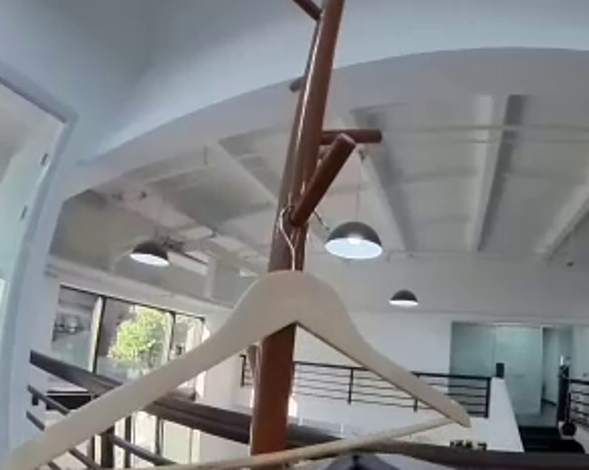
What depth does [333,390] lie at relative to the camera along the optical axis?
6.10 m

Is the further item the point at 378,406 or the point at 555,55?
the point at 378,406

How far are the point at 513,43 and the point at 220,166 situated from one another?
12.359 ft

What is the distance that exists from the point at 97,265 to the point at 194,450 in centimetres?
474.0

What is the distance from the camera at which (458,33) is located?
37.05 inches

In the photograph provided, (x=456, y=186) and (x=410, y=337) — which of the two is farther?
(x=410, y=337)

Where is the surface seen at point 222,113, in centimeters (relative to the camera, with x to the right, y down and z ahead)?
(-33.0, -55.6, 141.7)

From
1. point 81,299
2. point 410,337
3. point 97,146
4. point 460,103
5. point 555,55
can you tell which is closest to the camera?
point 555,55

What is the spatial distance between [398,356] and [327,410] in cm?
203.0

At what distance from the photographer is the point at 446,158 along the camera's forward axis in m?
3.70

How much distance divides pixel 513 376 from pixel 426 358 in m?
2.00

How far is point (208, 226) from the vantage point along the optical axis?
555.1 centimetres

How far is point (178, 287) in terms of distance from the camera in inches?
225.68

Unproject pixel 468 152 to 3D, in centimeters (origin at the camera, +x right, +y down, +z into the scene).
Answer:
(212.6, -112.9, 349.4)

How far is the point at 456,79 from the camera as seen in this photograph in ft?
3.31

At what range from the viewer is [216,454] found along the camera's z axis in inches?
230.27

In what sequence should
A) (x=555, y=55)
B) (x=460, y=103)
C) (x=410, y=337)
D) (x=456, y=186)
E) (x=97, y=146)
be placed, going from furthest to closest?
1. (x=410, y=337)
2. (x=456, y=186)
3. (x=460, y=103)
4. (x=97, y=146)
5. (x=555, y=55)

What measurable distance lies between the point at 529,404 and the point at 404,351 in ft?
9.91

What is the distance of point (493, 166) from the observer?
348.6cm

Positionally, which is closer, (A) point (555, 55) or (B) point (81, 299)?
(A) point (555, 55)

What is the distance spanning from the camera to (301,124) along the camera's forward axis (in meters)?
0.35

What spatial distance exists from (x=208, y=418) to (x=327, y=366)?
19.851 feet

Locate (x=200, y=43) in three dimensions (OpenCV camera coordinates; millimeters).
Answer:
(-603, -1208, 1852)
